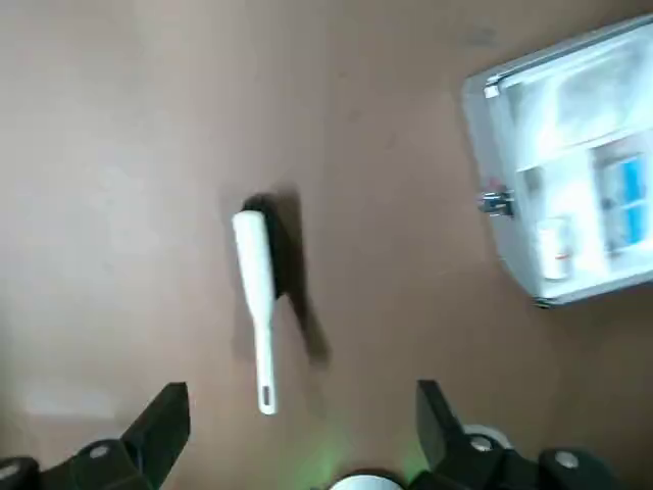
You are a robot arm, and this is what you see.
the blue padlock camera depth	No blue padlock in view.
